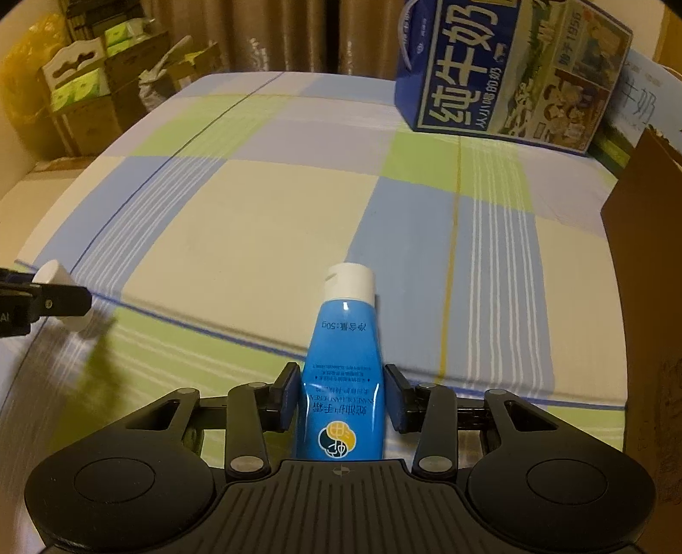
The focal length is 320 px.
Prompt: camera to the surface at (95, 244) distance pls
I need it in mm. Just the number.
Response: 219

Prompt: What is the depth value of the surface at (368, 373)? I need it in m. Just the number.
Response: 0.128

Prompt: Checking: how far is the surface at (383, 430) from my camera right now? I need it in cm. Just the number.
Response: 11.8

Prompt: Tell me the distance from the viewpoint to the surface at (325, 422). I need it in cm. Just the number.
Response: 11.4

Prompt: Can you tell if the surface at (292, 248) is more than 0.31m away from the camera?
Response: No

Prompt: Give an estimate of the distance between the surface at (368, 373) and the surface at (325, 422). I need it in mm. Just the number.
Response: 27

